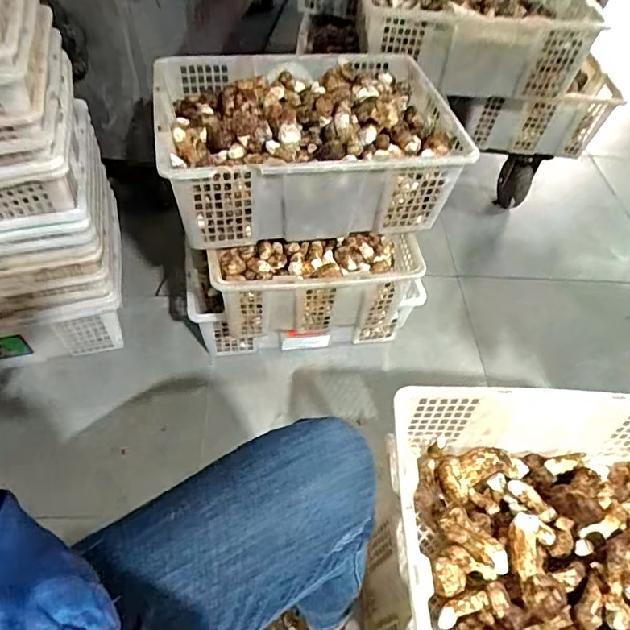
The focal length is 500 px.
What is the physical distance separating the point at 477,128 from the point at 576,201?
2.003 feet

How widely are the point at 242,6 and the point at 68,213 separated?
30.92 inches

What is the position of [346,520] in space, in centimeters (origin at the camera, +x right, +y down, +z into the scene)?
(2.8, 17.8, 43.1)

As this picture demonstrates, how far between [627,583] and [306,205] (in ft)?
2.190

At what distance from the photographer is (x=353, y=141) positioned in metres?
0.724

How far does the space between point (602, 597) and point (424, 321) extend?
602 millimetres

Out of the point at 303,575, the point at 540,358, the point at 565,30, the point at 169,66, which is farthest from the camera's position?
the point at 540,358

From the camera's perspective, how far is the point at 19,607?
0.253 m

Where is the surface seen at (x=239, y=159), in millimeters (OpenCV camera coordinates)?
(-112, -231, 738)

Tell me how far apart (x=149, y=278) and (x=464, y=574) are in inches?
35.72

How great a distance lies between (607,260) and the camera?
4.340 feet

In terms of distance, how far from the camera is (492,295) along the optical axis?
3.998ft

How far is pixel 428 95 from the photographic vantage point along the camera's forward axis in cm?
81.9

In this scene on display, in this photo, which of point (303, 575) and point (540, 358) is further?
point (540, 358)

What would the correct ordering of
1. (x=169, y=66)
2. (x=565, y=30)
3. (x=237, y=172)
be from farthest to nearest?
(x=565, y=30) → (x=169, y=66) → (x=237, y=172)

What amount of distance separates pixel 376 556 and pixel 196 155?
0.679 meters

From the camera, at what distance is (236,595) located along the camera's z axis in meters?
0.398

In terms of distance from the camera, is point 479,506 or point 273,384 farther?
point 273,384

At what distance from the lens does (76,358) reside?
41.28 inches

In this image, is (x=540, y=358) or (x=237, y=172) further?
(x=540, y=358)

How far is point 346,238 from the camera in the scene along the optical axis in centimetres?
85.0

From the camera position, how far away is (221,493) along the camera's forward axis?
1.370 ft

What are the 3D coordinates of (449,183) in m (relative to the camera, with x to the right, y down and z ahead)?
(0.211, -0.206, 0.780)
